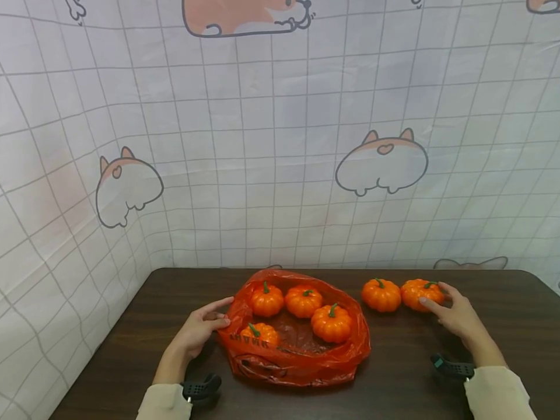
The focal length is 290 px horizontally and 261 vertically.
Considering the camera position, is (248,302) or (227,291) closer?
(248,302)

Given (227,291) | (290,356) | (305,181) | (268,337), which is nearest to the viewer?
(290,356)

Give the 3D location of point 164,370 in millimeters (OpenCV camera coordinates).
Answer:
(-187, 289, 462)

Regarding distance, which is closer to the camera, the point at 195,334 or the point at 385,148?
the point at 195,334

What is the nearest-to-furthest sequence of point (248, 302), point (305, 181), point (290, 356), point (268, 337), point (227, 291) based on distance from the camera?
1. point (290, 356)
2. point (268, 337)
3. point (248, 302)
4. point (305, 181)
5. point (227, 291)

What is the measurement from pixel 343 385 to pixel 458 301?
0.279m

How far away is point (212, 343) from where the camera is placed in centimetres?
59.7

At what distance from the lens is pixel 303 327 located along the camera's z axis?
62.7 centimetres

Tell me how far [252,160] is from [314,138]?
0.151 meters

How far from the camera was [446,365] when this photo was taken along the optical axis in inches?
19.22

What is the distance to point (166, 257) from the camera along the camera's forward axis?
32.19 inches

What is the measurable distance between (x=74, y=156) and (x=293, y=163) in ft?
1.409

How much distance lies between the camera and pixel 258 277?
0.651 metres

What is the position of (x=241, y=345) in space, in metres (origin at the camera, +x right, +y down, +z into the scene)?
(-0.071, 0.271, 0.521)

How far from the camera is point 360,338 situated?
53.1cm

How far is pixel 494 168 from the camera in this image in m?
0.706

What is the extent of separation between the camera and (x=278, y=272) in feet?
2.181

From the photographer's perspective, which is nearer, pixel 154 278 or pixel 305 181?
pixel 305 181

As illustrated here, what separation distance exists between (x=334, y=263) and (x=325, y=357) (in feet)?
1.228

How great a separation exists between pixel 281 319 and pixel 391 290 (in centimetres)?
25.3

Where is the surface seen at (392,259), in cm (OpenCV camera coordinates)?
(31.8, 15.6, 84.3)

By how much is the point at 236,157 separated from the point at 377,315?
509 mm

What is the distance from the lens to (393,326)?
64.2 centimetres
